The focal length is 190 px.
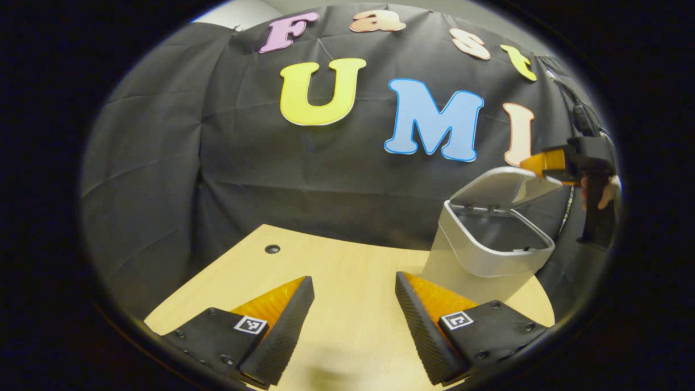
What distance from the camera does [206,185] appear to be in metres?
1.07

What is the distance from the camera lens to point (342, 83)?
802 mm

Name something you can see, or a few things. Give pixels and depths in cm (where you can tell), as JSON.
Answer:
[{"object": "light wooden table", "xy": [339, 260], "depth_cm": 85.7}, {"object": "black cable", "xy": [570, 93]}, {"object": "grey desktop bin", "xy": [487, 255], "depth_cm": 26.5}]

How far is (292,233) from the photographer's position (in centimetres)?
110.1

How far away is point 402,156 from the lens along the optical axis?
2.880 feet

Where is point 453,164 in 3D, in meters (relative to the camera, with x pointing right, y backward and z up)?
(0.553, -0.834, 0.184)

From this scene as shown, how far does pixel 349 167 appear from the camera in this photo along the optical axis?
37.11 inches

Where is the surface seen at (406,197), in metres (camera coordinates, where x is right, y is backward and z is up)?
(0.317, -0.936, -0.010)

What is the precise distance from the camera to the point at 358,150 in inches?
35.77

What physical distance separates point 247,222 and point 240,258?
46.2 centimetres

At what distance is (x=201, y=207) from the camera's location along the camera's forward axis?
108.2 centimetres

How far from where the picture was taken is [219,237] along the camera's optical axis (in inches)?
46.81

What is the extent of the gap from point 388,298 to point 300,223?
730 millimetres

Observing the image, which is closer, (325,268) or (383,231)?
(325,268)

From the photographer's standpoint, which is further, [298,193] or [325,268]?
[298,193]

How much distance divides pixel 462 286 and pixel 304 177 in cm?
92.2

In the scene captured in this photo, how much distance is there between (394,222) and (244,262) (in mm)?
834
